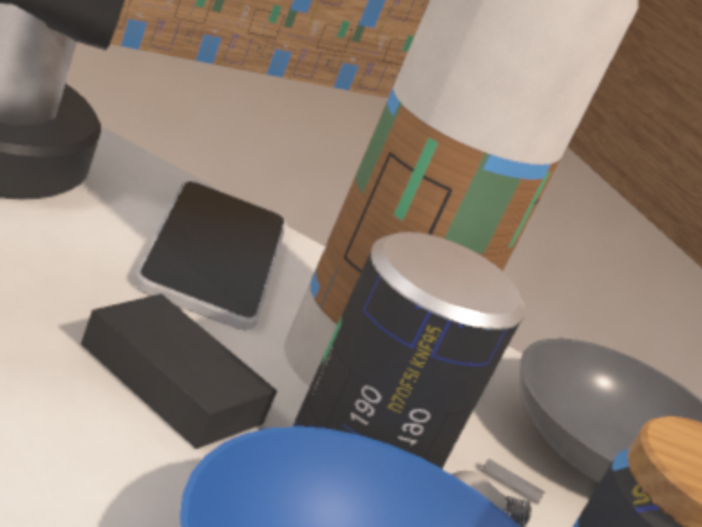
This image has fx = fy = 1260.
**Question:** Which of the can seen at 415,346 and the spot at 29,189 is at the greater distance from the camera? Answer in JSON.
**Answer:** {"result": "spot at 29,189"}

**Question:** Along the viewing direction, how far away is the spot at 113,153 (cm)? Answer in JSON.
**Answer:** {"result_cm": 81.3}

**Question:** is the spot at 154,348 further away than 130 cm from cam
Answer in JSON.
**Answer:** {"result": false}

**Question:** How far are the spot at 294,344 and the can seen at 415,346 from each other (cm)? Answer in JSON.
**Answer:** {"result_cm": 13.2}

